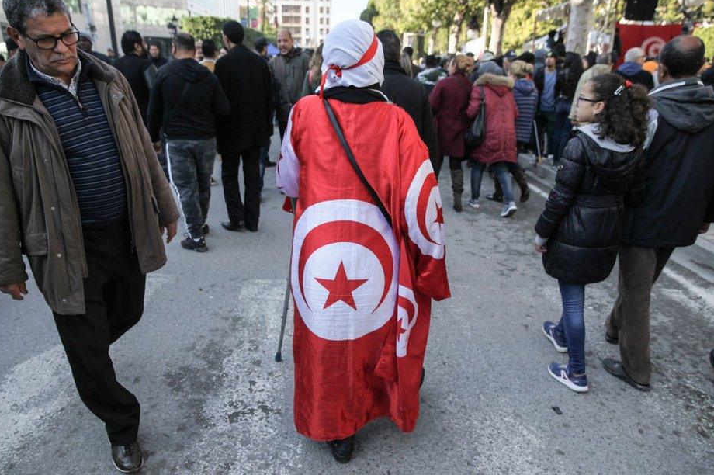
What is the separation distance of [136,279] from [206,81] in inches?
117

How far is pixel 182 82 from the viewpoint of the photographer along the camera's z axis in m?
4.66

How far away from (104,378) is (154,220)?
0.73 meters

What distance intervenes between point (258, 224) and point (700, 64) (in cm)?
445

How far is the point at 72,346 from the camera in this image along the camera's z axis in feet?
6.90

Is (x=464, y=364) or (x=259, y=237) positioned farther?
(x=259, y=237)

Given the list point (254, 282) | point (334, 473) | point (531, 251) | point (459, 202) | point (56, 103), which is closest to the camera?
point (56, 103)

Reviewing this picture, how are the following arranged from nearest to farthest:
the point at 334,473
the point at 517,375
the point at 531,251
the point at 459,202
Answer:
1. the point at 334,473
2. the point at 517,375
3. the point at 531,251
4. the point at 459,202

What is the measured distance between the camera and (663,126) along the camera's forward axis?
8.82 ft

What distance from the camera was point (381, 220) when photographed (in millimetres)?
2112

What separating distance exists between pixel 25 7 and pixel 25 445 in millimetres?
2004

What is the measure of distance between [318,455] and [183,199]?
10.6 feet

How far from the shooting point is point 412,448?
2.48m

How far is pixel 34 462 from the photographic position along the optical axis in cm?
231

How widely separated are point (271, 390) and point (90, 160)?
62.8 inches

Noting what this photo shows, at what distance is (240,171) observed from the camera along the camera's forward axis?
850 centimetres

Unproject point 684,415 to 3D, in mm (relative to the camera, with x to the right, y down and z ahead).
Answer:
(1809, 986, 2780)

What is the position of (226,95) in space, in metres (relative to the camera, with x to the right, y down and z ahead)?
(-1.36, -1.47, 5.19)

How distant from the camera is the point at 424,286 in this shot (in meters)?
2.19

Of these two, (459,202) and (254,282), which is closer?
(254,282)

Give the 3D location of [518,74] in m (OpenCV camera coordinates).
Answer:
(2.45, -2.47, 7.63)

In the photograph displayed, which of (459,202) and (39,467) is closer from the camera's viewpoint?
(39,467)

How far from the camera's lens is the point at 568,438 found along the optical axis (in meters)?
2.57
